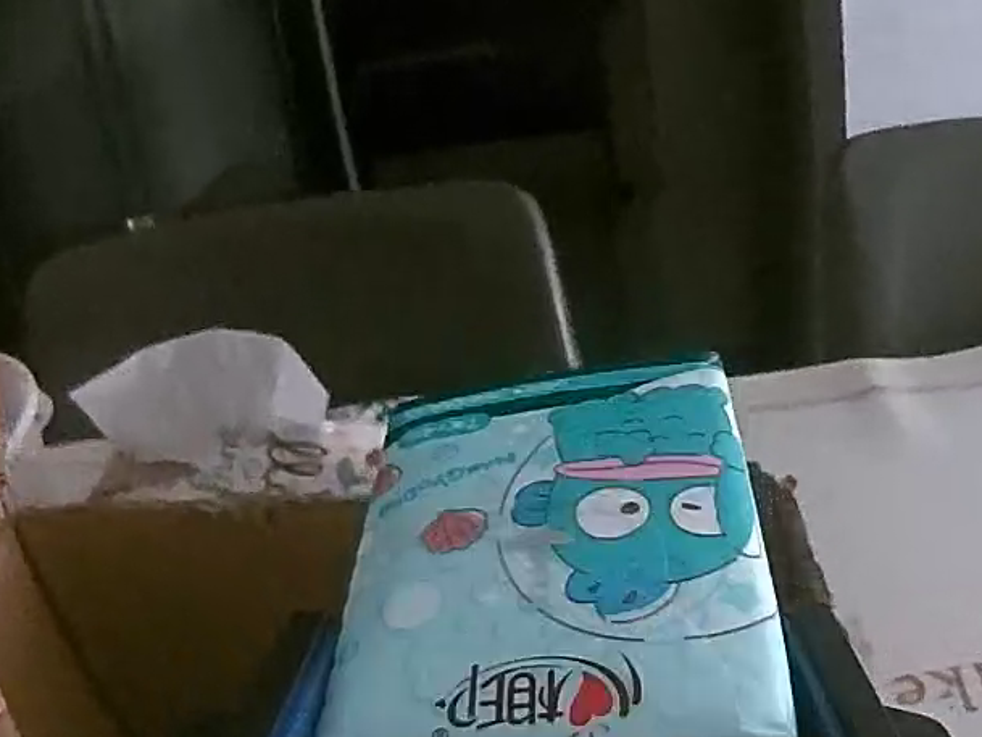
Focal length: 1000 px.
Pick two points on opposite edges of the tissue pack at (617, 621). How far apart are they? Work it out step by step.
Real span: about 4.9 cm
Edges: (338, 650), (774, 606)
Apparent span = sqrt((774 - 338)^2 + (650 - 606)^2) = 438 px
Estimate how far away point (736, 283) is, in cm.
173.3
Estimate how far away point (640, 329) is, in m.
1.782
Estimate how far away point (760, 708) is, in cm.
9.2
